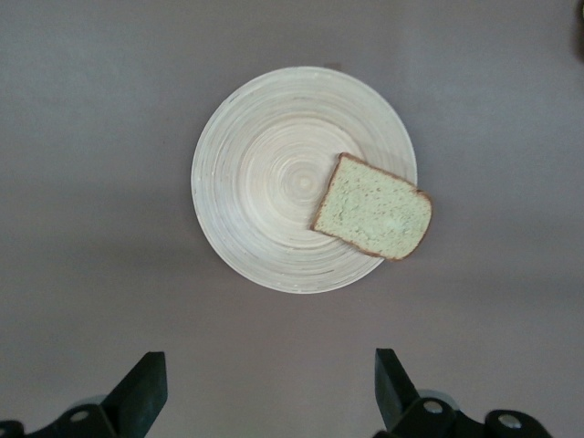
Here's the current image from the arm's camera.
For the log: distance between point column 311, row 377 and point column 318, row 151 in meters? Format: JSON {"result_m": 0.362}
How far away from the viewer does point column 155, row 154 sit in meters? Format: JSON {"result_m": 0.500}
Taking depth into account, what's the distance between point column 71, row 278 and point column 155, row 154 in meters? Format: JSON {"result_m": 0.237}
